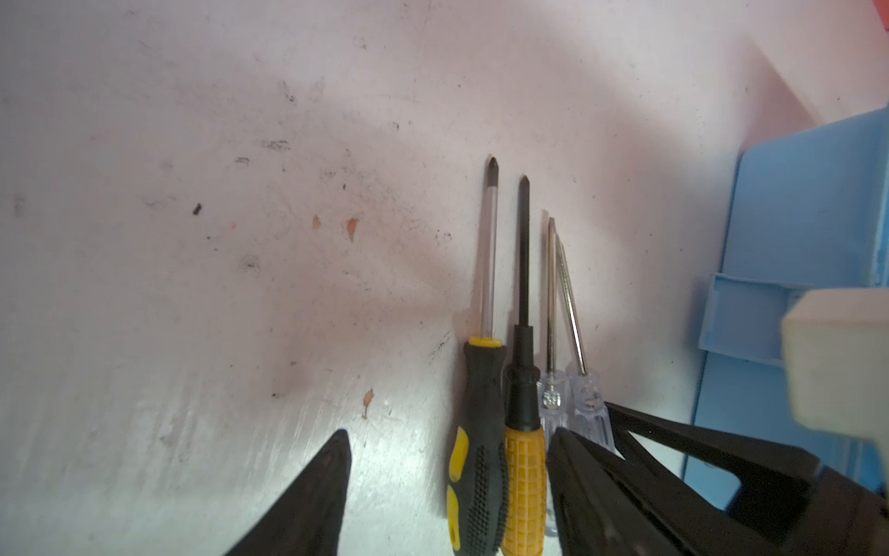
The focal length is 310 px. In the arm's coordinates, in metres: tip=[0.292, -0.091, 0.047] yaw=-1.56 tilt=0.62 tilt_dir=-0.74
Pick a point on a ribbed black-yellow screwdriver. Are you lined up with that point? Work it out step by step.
Ribbed black-yellow screwdriver: at (477, 470)
Where the gripper would land, going straight down: (403, 402)
Gap right in the picture ≈ 0.023 m
Gap up in the picture ≈ -0.021 m
Picture right, in the arm's axes = (cos(yaw), sin(yaw)) = (cos(-1.56), sin(-1.56)) = (0.011, -1.000)
Picture up, in the arm's axes = (-sin(yaw), cos(yaw)) = (1.000, 0.011)
Move = gap right × picture right + gap up × picture up = 0.023 × (0.011, -1.000) + (-0.021) × (1.000, 0.011) = (-0.021, -0.023) m
Target = tip + move = (0.292, -0.091) + (-0.021, -0.023) = (0.271, -0.114) m
Length of the move = √((-0.021)² + (-0.023)²) = 0.031 m
Lined up (within 0.02 m)? 0.031 ≥ 0.02, so no
